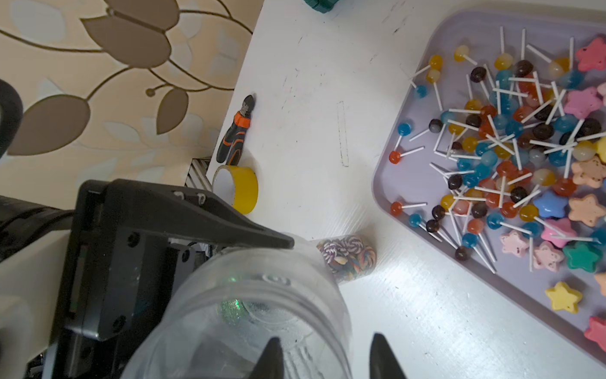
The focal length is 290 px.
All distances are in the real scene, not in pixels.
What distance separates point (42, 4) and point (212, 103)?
0.304 meters

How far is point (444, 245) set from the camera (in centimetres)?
30.1

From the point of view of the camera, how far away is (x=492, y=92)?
0.269 meters

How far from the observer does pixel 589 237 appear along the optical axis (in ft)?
0.711

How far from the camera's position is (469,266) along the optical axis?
0.927 ft

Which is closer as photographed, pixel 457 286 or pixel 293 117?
pixel 457 286

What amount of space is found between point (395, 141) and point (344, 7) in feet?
0.665

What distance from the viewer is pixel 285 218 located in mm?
493

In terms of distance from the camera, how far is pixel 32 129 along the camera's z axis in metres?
0.552

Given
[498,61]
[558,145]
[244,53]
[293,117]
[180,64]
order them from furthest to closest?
[244,53], [180,64], [293,117], [498,61], [558,145]

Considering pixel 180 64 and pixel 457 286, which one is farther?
pixel 180 64

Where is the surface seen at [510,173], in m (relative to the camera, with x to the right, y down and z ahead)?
(0.190, -0.014, 0.254)

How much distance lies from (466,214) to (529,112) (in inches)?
4.00

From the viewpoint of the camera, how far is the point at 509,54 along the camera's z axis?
10.15 inches

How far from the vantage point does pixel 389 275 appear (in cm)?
35.3

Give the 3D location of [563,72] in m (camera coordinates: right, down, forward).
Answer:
(0.219, -0.092, 0.230)

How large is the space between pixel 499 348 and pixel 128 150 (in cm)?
72.7

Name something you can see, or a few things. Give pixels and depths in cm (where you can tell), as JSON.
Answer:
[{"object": "jar", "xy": [234, 362]}, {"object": "candies", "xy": [524, 151], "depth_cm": 24.9}]
